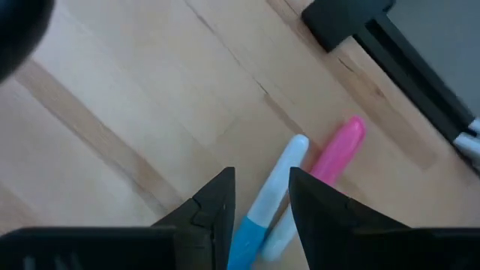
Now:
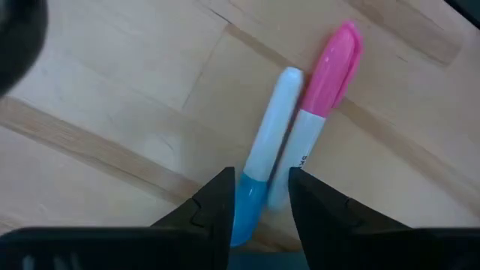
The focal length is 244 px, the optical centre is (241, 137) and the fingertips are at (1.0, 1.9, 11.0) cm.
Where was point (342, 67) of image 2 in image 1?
[348, 151]
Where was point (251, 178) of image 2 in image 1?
[252, 221]
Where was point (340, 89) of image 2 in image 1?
[341, 166]
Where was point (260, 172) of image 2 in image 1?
[261, 220]
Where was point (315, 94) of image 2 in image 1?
[323, 166]
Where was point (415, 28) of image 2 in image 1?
[406, 135]
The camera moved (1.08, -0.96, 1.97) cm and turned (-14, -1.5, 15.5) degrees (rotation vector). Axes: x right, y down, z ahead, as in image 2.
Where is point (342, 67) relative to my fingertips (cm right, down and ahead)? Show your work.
Same point in image 1: (348, 151)
Lens distortion: small
With the camera's turn undone = (348, 151) rotated by (14, 1.5, -15.5) degrees = (351, 60)
Disparity in x = 351 - 342 = 9 px, too small to triangulate
Estimated depth ≈ 10.1 cm
Right of the camera = (x - centre x) · depth / focal length = (342 - 241) · 10.1 / 244 = 4.2 cm
Down from the camera = (y - centre y) · depth / focal length = (67 - 137) · 10.1 / 244 = -2.9 cm
Offset = (right, down, depth) - fingertips = (4.2, -2.9, 10.1) - (1.0, 1.9, 11.0) = (3.2, -4.8, -0.9) cm
Between the fingers? no
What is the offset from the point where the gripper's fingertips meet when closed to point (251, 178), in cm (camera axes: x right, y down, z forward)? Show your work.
Same point in image 1: (252, 221)
Lens distortion: small
With the camera's turn undone = (252, 221) rotated by (14, 1.5, -15.5) degrees = (271, 153)
Disparity in y = 153 - 178 = -25 px
Pixels from centre = 153 - 137 = 16 px
Depth = (focal length · move down - pixels from centre · move ahead) / disparity = (244 · (-0.96) - 16 · 1.97) / (-25) = (-234.24 - 31.52) / (-25) = -265.76 / (-25) = 10.6 cm
Right of the camera = (x - centre x) · depth / focal length = (251 - 241) · 10.6 / 244 = 0.4 cm
Down from the camera = (y - centre y) · depth / focal length = (178 - 137) · 10.6 / 244 = 1.8 cm
Offset = (right, down, depth) - fingertips = (0.4, 1.8, 10.6) - (1.0, 1.9, 11.0) = (-0.6, -0.1, -0.4) cm
Between the fingers? yes
